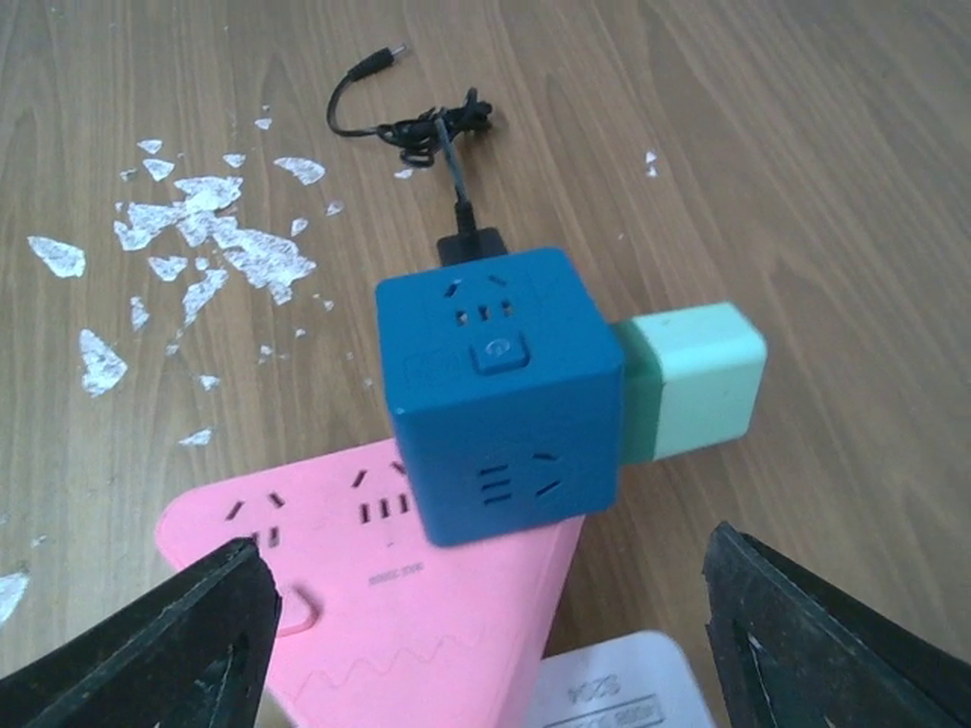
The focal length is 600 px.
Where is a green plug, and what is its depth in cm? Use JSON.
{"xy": [691, 379], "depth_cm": 16.2}
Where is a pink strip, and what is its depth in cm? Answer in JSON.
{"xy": [410, 607], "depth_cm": 16.6}
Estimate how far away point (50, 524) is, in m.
0.23
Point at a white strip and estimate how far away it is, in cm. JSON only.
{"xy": [622, 690], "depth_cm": 17.2}
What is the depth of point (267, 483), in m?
0.20
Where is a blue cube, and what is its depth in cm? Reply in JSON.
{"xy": [498, 387], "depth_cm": 14.0}
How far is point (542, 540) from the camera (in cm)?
17.4
